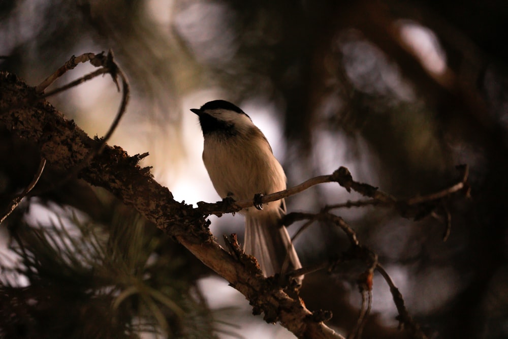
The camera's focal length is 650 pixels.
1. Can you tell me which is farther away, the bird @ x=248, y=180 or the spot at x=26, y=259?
The bird @ x=248, y=180.
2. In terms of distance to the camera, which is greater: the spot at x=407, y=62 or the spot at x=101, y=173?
The spot at x=407, y=62.
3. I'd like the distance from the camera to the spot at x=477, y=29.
41.3 centimetres.
